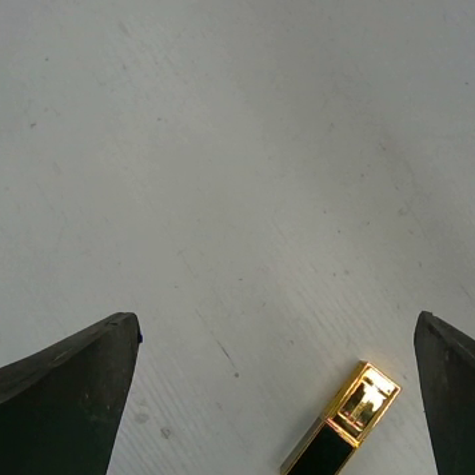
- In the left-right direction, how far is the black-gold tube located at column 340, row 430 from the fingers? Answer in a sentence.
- With respect to the gripper tips, the lateral displacement of the black-gold tube located at column 340, row 430 is 2.8 cm right.
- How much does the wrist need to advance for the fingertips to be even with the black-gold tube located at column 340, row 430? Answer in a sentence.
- The fingertips would draw level with the black-gold tube located at column 340, row 430 after a forward move of 2.2 cm.
